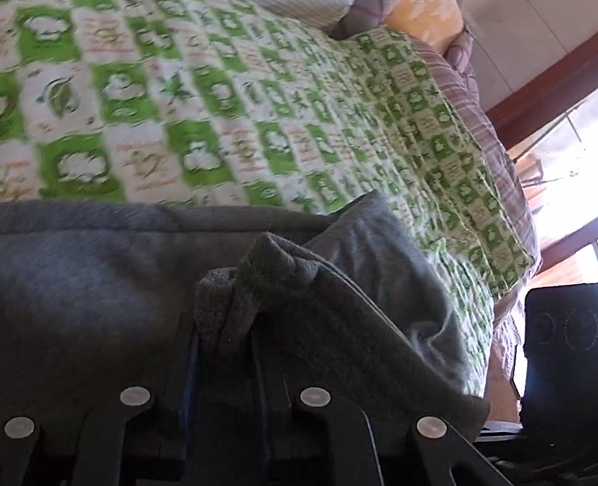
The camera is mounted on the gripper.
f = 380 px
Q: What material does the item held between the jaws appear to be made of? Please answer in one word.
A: Fabric
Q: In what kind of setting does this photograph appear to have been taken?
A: A bedroom, beside a window
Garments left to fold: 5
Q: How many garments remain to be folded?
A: 5 garments
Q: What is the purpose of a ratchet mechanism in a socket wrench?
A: It allows the handle to swing back freely while the fastener is turned in only one direction.
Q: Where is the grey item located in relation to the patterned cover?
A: The grey item is lying on top of the patterned cover.
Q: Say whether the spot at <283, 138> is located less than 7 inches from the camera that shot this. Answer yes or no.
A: no
